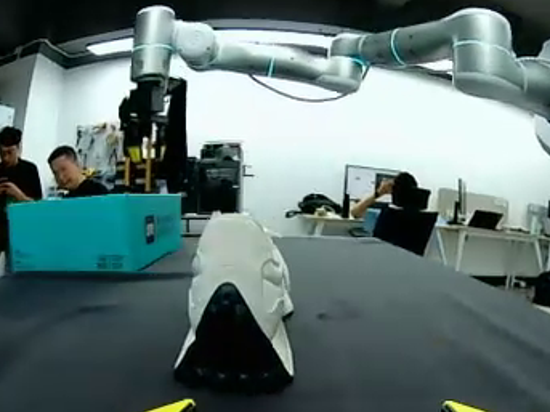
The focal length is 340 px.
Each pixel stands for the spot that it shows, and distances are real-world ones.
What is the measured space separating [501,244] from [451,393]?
4.040 metres

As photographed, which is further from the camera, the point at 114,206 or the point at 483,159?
the point at 483,159

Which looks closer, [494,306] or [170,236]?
[494,306]

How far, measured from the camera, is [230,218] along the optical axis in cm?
24.6

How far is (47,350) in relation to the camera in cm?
24.9

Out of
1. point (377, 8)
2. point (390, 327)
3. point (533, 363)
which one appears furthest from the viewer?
point (377, 8)

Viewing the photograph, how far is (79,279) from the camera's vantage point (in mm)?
500

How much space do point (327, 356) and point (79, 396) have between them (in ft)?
0.687

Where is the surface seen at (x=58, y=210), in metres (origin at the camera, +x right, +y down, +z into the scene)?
(-0.401, -0.014, 0.537)

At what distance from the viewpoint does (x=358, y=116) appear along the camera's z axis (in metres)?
3.429

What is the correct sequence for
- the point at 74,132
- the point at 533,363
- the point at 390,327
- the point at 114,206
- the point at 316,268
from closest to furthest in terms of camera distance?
the point at 533,363 < the point at 390,327 < the point at 114,206 < the point at 316,268 < the point at 74,132

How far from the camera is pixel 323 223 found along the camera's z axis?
2.938 meters

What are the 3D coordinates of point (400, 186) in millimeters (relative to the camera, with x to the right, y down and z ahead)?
(855, -155, 2241)

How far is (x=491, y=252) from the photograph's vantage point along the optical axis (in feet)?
10.970

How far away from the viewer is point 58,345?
0.856 feet

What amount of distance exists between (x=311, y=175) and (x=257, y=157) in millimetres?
576

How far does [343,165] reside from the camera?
11.252ft

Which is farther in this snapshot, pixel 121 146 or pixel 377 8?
pixel 121 146

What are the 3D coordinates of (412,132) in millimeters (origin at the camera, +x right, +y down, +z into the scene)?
(1457, -859, 3437)

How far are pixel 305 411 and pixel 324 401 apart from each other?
0.018 meters

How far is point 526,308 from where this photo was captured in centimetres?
39.0

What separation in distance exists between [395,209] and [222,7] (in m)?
2.657

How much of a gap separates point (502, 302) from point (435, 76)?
3755 mm
